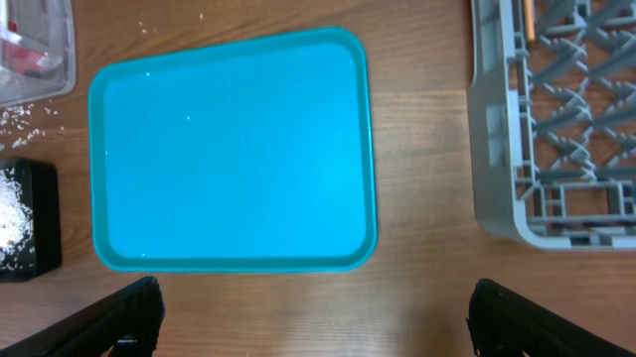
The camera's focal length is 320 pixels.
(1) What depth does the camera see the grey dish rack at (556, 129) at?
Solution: Looking through the camera, the grey dish rack at (556, 129) is about 35.1 cm away.
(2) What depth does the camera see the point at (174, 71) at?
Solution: Looking through the camera, the point at (174, 71) is about 46.2 cm away.
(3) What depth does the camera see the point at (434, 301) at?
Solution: Looking through the camera, the point at (434, 301) is about 37.7 cm away.
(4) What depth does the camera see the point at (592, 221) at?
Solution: Looking through the camera, the point at (592, 221) is about 33.9 cm away.
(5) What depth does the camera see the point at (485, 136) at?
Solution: Looking through the camera, the point at (485, 136) is about 32.7 cm away.
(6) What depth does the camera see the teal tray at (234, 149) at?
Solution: Looking through the camera, the teal tray at (234, 149) is about 43.8 cm away.
